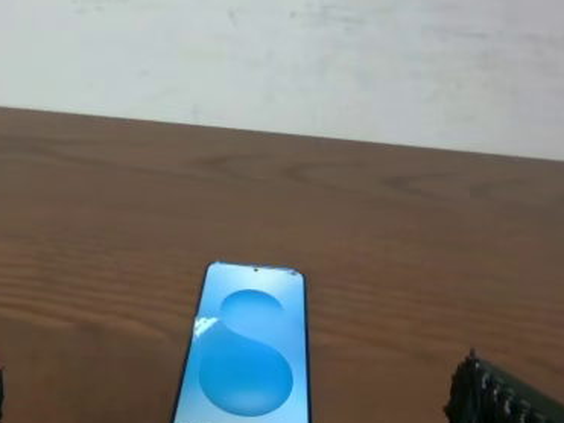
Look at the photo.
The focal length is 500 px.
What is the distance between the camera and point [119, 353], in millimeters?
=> About 297 mm
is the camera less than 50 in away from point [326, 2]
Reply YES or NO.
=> YES
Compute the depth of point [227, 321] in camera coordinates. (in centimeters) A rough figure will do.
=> About 32 cm
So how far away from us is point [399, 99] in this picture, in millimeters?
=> About 609 mm
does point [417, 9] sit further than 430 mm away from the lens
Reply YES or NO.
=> YES
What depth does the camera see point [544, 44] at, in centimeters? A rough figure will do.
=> About 58 cm
